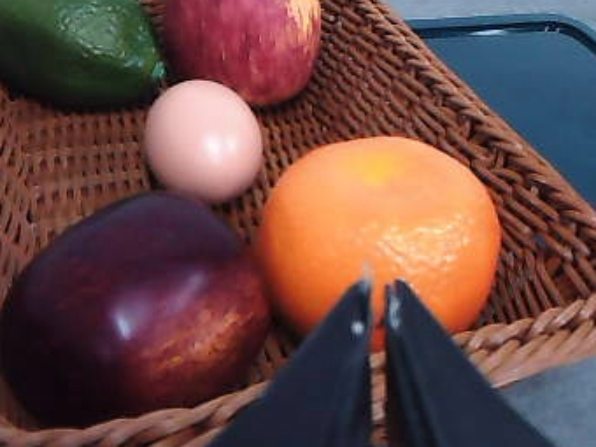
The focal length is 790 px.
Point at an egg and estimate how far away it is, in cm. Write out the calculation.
Location: (202, 139)
Opposite edges: (142, 141), (262, 141)
Apparent size = 262 - 142 = 120 px
Real size ≈ 4.5 cm
Distance = focal length · real size / apparent size = 790 · 4.5 / 120 = 29.6 cm
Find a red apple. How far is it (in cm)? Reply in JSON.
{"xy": [242, 21], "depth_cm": 33.5}
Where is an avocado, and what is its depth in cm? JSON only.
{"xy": [67, 34], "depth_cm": 32.7}
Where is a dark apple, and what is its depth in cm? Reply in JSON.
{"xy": [132, 302], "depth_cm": 19.3}
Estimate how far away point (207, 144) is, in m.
0.288
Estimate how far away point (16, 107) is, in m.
0.347
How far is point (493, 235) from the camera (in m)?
0.241
